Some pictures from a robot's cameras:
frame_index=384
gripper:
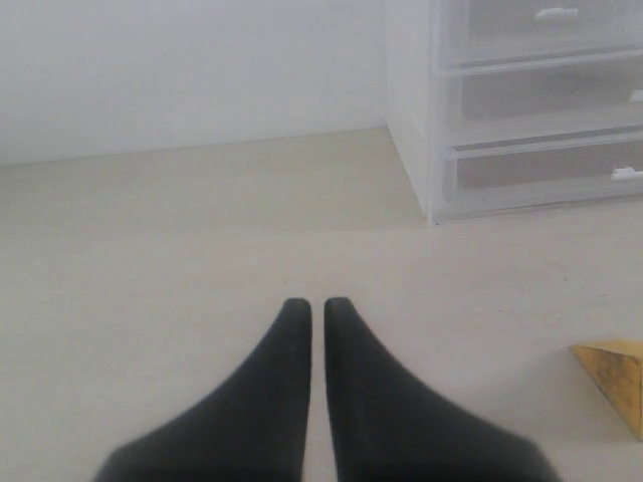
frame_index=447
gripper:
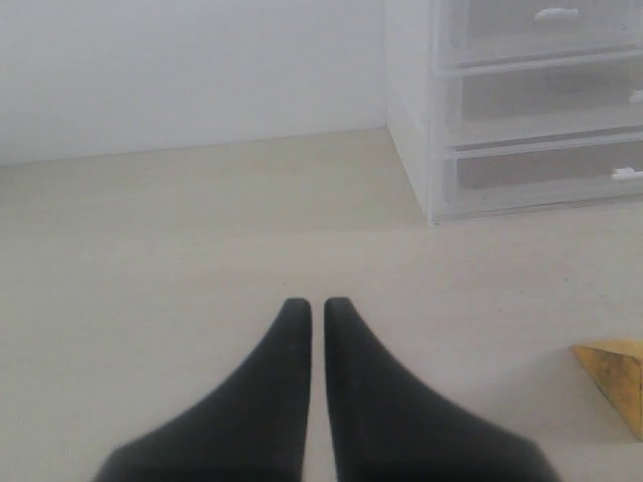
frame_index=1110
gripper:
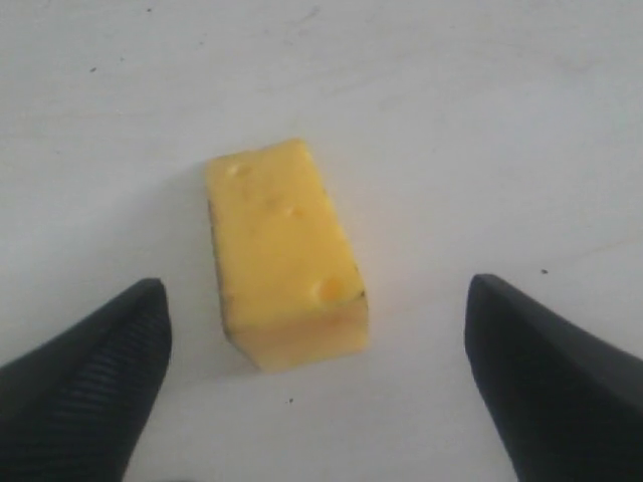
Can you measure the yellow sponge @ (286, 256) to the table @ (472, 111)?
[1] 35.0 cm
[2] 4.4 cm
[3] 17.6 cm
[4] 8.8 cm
4
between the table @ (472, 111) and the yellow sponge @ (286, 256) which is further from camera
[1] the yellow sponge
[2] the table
2
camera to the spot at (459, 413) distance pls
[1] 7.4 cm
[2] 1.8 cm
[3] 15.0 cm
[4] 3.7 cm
3
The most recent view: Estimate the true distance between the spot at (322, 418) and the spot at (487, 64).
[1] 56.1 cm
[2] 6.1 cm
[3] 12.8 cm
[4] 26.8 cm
3
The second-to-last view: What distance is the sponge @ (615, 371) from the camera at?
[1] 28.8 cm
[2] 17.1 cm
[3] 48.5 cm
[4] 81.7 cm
1
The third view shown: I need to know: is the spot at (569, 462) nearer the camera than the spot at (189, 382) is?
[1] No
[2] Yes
2
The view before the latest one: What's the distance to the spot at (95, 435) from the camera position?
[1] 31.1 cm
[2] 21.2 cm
1
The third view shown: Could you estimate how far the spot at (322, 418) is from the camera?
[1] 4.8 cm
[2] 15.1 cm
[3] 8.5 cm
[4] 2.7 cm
2
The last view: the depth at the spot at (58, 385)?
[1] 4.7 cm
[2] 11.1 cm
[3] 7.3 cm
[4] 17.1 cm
3
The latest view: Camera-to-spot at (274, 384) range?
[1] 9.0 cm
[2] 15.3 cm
2
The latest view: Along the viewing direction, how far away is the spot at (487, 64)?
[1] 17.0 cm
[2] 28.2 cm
1
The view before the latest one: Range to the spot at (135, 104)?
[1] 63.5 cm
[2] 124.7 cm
1
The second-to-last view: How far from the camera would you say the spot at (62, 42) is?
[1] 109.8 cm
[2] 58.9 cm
2
